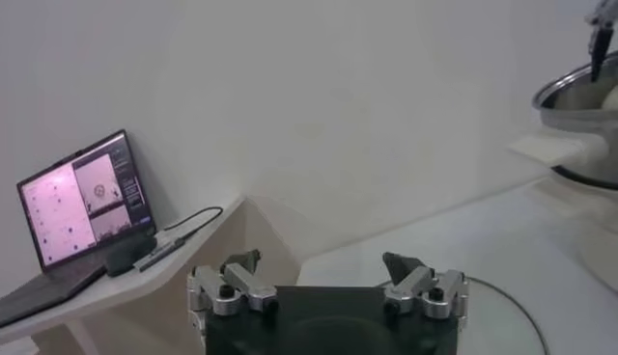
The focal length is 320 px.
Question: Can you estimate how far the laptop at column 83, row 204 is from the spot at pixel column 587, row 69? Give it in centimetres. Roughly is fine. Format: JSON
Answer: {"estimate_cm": 98}

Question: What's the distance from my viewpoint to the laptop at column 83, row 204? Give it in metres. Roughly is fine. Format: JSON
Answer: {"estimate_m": 0.76}

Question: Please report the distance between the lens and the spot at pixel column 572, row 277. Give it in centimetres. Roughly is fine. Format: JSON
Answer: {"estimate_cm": 39}

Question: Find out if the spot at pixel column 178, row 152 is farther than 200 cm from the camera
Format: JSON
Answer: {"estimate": false}

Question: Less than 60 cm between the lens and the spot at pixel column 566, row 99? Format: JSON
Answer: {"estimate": true}

